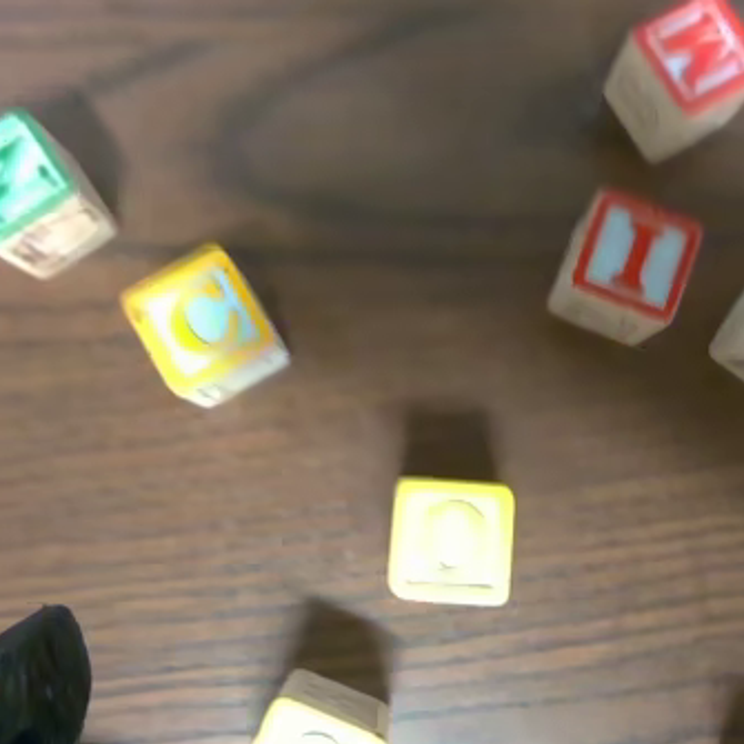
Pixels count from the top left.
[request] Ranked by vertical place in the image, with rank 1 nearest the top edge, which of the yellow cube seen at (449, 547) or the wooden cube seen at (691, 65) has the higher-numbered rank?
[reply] the yellow cube
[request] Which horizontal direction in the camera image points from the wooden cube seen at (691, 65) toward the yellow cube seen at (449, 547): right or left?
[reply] left
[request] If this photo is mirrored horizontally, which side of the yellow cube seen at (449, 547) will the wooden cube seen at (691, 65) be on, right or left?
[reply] left
